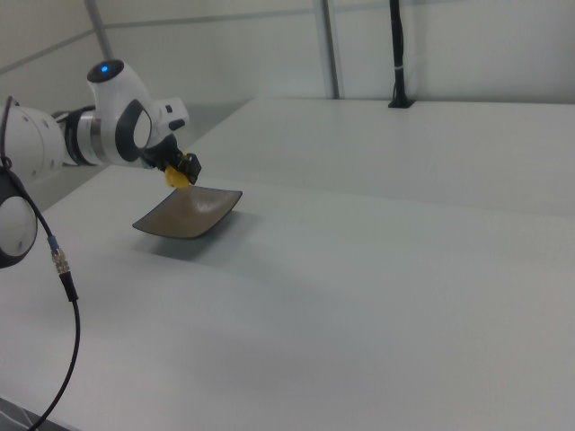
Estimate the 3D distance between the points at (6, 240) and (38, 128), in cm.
19.7
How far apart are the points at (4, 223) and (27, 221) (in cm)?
2.9
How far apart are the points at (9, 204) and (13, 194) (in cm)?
1.7
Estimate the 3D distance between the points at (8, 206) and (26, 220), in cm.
2.7
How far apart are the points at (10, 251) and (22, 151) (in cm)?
15.4
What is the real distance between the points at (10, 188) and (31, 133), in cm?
12.5
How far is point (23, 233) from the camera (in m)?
0.618
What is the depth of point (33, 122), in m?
0.731
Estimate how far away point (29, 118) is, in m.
0.729
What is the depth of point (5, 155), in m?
0.675
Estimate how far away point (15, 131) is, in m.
0.693
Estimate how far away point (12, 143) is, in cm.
68.3
